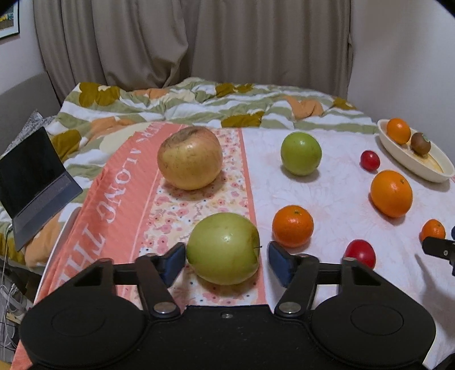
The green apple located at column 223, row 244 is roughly forty-eight millimetres across.
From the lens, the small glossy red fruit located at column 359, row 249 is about one hundred fifty-one millimetres away.
